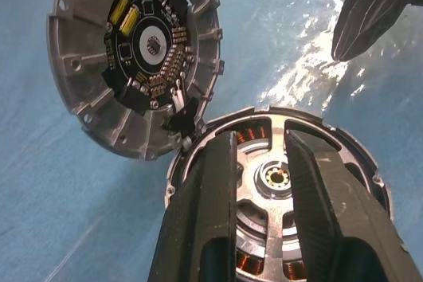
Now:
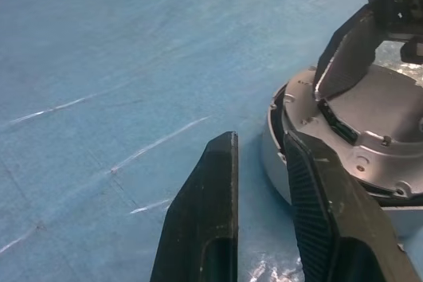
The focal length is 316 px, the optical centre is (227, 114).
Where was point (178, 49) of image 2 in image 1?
[47, 132]
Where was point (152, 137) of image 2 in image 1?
[38, 277]
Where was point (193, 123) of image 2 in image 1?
[89, 232]
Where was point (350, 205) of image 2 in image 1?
on the gripper
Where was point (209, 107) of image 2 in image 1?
[103, 200]
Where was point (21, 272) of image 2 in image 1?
out of view
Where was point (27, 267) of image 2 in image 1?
out of view
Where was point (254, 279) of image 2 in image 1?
out of view
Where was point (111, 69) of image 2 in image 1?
out of view
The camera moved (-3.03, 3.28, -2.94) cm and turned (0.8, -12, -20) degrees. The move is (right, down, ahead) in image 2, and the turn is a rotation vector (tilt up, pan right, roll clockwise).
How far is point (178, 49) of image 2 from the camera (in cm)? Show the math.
In image 1: (47, 132)
Lens distortion: small
Corrected for the turn = (47, 132) rotated by (-0.8, 12, 20) degrees = (129, 88)
Shift in x = 129 - 178 = -49 px
Pixels from centre = 129 - 227 = -98 px
Depth = (focal length * move right - pixels from centre * move ahead) / shift = (316 * (-3.03) - (-98) * (-2.94)) / (-49) = (-957.48 - 288.12) / (-49) = -1245.6 / (-49) = 25.4 cm
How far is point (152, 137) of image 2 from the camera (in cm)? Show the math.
In image 1: (38, 277)
Lens distortion: small
Corrected for the turn = (38, 277) rotated by (-0.8, 12, 20) degrees = (78, 208)
Shift in x = 78 - 152 = -74 px
Pixels from centre = 78 - 227 = -149 px
Depth = (focal length * move right - pixels from centre * move ahead) / shift = (316 * (-3.03) - (-149) * (-2.94)) / (-74) = (-957.48 - 438.06) / (-74) = -1395.54 / (-74) = 18.9 cm
